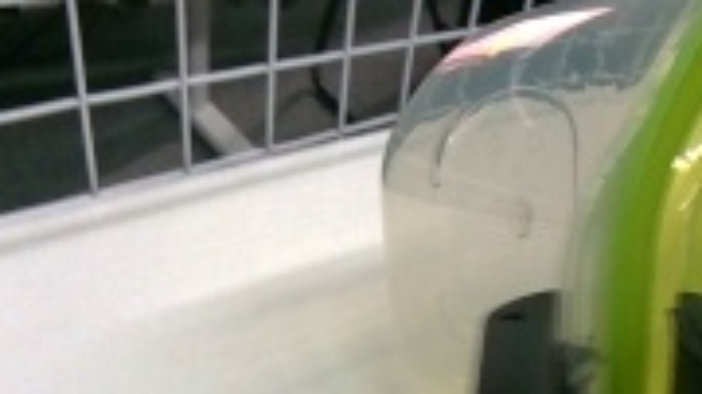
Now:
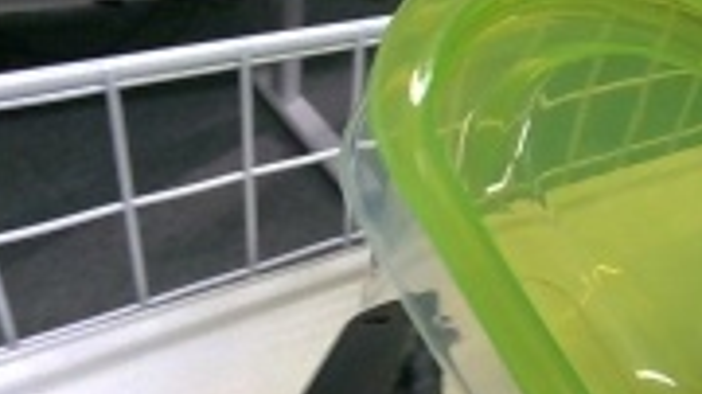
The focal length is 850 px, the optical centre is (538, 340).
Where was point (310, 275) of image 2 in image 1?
[238, 173]
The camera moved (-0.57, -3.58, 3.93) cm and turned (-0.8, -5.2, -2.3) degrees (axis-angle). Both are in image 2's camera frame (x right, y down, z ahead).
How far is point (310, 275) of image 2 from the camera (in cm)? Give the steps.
Same point in image 1: (238, 173)
Lens distortion: small
With the camera's turn undone = (238, 173) rotated by (0.8, 5.2, 2.3) degrees = (328, 155)
Disparity in y = 155 - 275 = -120 px
Pixels from centre = 155 - 340 = -185 px
Depth = (focal length * move down - pixels from centre * move ahead) / disparity = (850 * (-3.58) - (-185) * 3.93) / (-120) = (-3043 - (-727.05)) / (-120) = -2315.95 / (-120) = 19.3 cm
